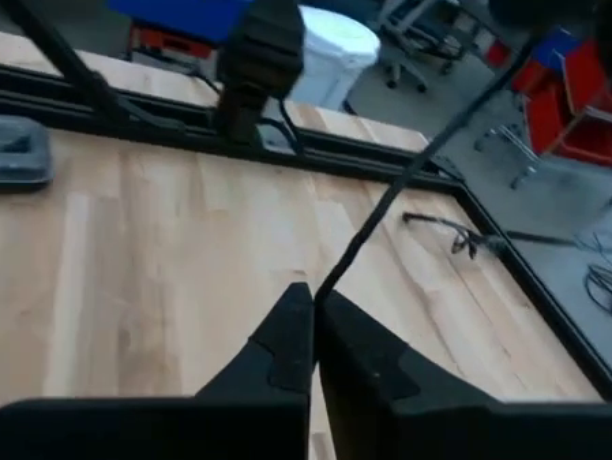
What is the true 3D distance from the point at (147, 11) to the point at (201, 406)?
It's about 75.4 inches.
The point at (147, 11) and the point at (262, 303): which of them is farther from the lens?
The point at (147, 11).
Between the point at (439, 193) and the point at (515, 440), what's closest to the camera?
The point at (515, 440) is closer.
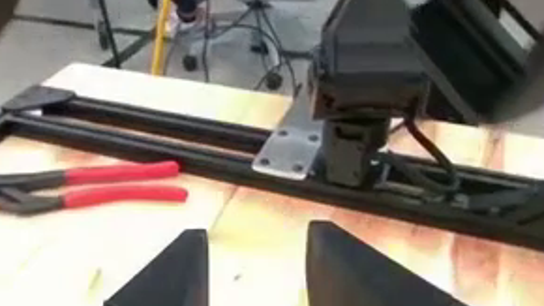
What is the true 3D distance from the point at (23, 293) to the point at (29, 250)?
It's about 2.1 inches.
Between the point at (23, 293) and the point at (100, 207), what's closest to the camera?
The point at (23, 293) is closer.
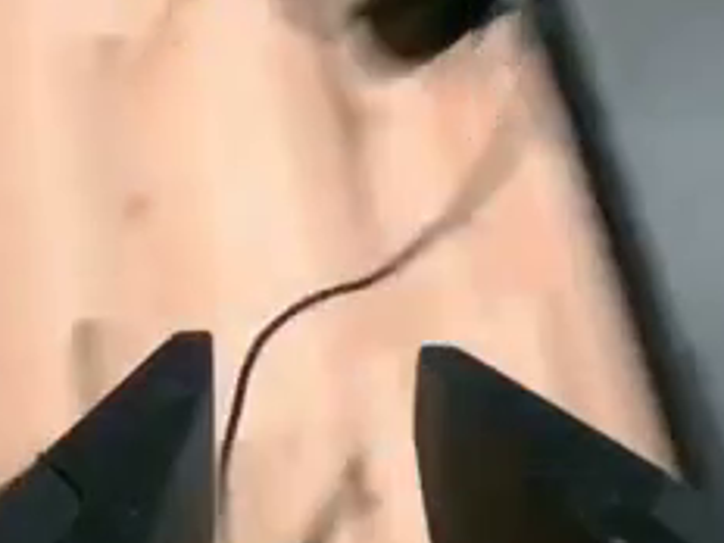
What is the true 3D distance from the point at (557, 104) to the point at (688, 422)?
It's about 8.6 inches.
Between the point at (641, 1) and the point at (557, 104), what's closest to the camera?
The point at (557, 104) is closer.
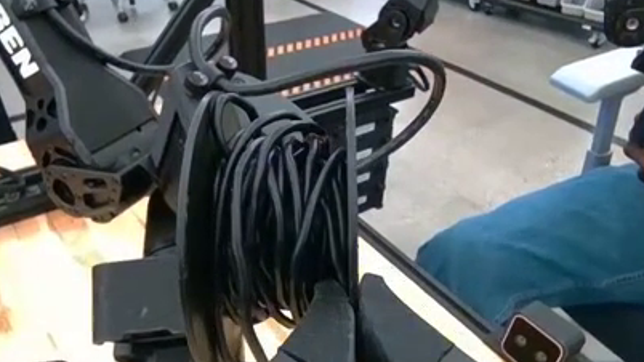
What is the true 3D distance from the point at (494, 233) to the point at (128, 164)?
It's about 23.7 inches.
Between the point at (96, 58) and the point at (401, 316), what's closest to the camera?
The point at (401, 316) is closer.
